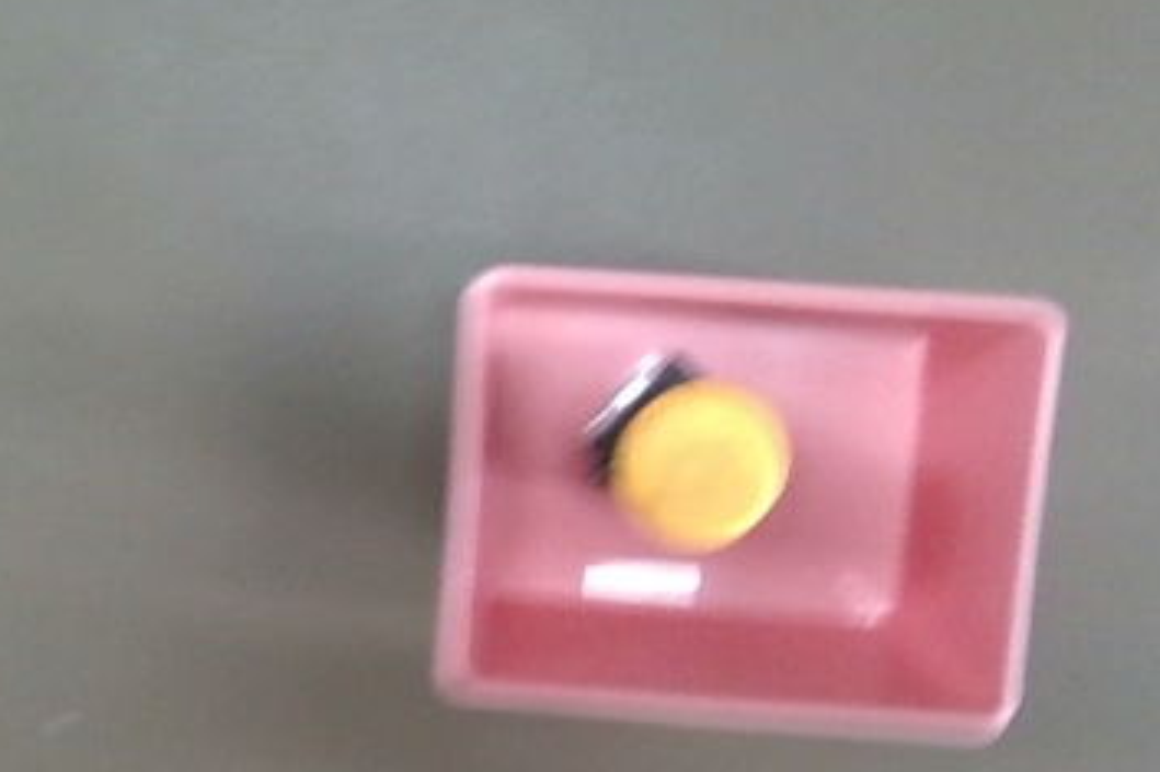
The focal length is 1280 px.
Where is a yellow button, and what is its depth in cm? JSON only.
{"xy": [701, 461], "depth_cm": 30.0}
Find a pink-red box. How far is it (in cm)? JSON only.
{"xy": [977, 507], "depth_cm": 34.4}
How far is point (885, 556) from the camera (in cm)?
38.3
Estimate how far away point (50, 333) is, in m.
0.39
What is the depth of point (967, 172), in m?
0.37
